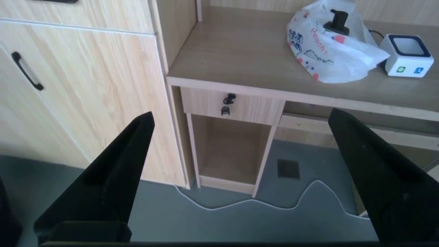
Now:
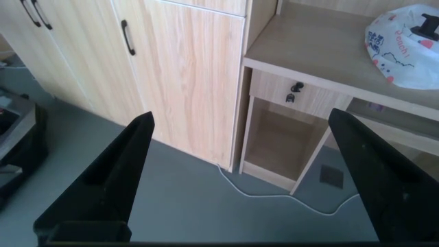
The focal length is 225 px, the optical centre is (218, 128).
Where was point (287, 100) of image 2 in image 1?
[223, 113]
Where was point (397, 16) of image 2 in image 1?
[310, 12]
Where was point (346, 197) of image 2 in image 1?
[305, 187]
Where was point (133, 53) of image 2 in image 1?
[40, 88]
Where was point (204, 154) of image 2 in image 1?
[156, 177]
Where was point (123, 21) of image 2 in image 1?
[15, 53]
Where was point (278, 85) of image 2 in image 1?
[211, 99]
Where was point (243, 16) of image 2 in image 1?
[152, 33]
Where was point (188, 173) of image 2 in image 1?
[143, 200]
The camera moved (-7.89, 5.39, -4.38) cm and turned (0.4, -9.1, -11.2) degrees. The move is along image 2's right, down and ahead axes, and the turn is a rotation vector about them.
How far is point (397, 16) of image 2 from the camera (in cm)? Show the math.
Same point in image 1: (310, 12)
Lens distortion: small
Corrected for the turn = (310, 12) rotated by (-0.4, 9.1, 11.2) degrees = (378, 29)
Shift in x = 378 - 397 = -19 px
Pixels from centre = 378 - 218 = 160 px
Depth = (focal length × move right - pixels from centre × move ahead) / shift = (225 × (-7.89) - 160 × (-4.38)) / (-19) = (-1775.25 - (-700.8)) / (-19) = -1074.45 / (-19) = 56.6 cm
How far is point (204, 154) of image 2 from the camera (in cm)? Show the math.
Same point in image 1: (156, 177)
Lens distortion: small
Corrected for the turn = (156, 177) rotated by (-0.4, 9.1, 11.2) degrees = (185, 168)
Shift in x = 185 - 204 = -19 px
Pixels from centre = 185 - 218 = -33 px
Depth = (focal length × move right - pixels from centre × move ahead) / shift = (225 × (-7.89) - (-33) × (-4.38)) / (-19) = (-1775.25 - 144.54) / (-19) = -1919.79 / (-19) = 101.0 cm
